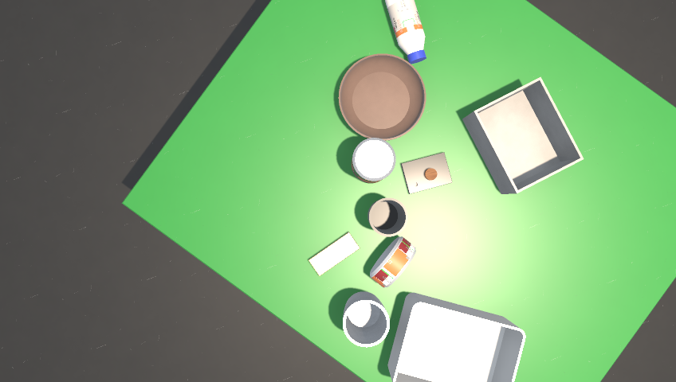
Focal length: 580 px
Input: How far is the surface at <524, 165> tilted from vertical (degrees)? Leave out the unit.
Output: 90
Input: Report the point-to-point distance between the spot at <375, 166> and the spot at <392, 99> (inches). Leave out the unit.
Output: 6.8
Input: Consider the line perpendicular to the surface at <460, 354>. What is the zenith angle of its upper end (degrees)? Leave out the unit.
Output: 0
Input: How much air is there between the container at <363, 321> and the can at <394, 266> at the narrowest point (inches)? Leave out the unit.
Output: 0.8
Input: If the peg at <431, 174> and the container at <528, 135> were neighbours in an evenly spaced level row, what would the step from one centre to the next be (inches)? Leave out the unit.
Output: 6.0
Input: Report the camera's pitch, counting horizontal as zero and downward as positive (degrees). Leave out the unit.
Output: 89
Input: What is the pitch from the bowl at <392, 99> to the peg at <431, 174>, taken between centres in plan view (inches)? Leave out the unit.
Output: 6.0
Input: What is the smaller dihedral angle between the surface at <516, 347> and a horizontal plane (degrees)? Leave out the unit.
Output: 89
